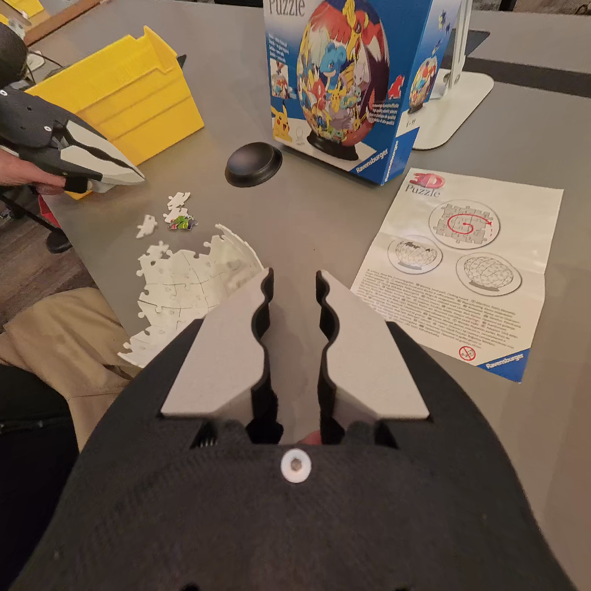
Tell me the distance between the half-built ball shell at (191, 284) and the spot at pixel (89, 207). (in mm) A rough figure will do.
Estimated: 333 mm.

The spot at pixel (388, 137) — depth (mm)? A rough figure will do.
Somewhere near 253 mm.

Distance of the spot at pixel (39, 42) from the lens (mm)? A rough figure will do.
It's roughly 1069 mm from the lens.

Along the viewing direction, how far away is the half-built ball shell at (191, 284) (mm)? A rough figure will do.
Its depth is about 251 mm.

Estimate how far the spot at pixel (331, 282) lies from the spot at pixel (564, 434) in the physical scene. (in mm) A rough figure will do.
Approximately 205 mm.

